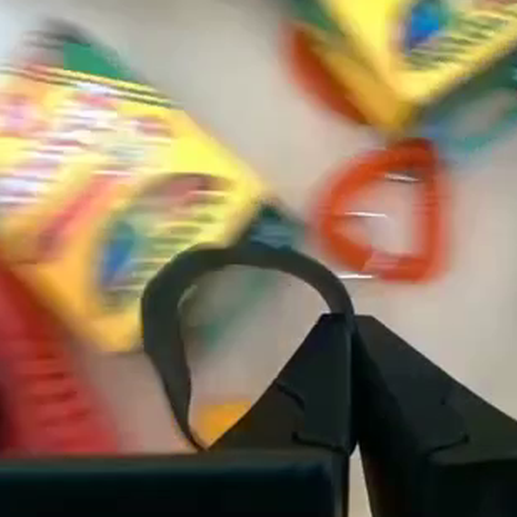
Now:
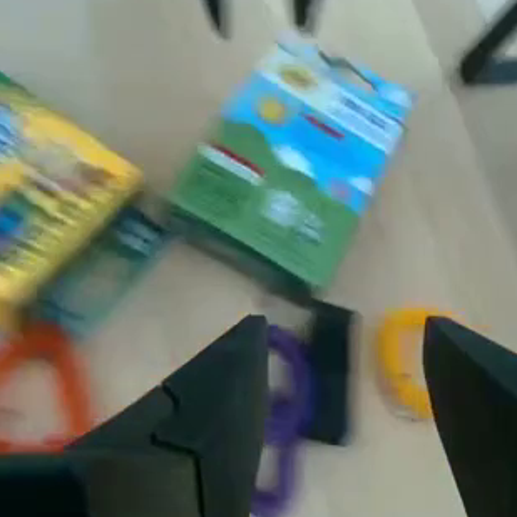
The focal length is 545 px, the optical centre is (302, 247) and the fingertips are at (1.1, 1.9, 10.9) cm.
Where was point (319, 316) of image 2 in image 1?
out of view
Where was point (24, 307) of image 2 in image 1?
[421, 113]
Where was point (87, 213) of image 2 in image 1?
[503, 27]
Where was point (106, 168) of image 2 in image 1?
out of view
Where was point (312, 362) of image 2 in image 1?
out of view
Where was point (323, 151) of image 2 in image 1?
out of view
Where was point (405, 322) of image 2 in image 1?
out of view
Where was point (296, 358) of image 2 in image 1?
out of view
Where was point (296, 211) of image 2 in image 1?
out of view
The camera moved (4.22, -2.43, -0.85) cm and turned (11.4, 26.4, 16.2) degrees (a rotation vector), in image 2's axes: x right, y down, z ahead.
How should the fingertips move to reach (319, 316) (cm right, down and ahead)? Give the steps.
In image 1: out of view, so can't triangulate
Estimated depth ~ 22.8 cm
Right of the camera = (x - centre x) * depth / focal length = (319 - 302) * 22.8 / 545 = 0.7 cm
Down from the camera = (y - centre y) * depth / focal length = (316 - 247) * 22.8 / 545 = 2.9 cm
Offset = (right, down, depth) - fingertips = (0.7, 2.9, 22.8) - (1.1, 1.9, 10.9) = (-0.4, 1.0, 11.9) cm
If I closed now, would that point be between the fingertips? no
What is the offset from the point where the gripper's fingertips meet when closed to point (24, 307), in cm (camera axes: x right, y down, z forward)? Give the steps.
In image 1: (421, 113)
Lens distortion: small
Without the rotation = (421, 113) rotated by (-11.4, -26.4, -16.2) degrees = (141, 231)
Disparity in x = 141 - 24 = 117 px
Pixels from centre = 141 - 302 = -161 px
Depth = (focal length * move right - pixels from centre * move ahead) / disparity = (545 * 4.22 - (-161) * (-0.85)) / 117 = (2299.9 - 136.85) / 117 = 2163.05 / 117 = 18.5 cm
Right of the camera = (x - centre x) * depth / focal length = (24 - 302) * 18.5 / 545 = -9.4 cm
Down from the camera = (y - centre y) * depth / focal length = (307 - 247) * 18.5 / 545 = 2.0 cm
Offset = (right, down, depth) - fingertips = (-9.4, 2.0, 18.5) - (1.1, 1.9, 10.9) = (-10.5, 0.1, 7.6) cm
If I closed now, would that point be between the fingertips? no
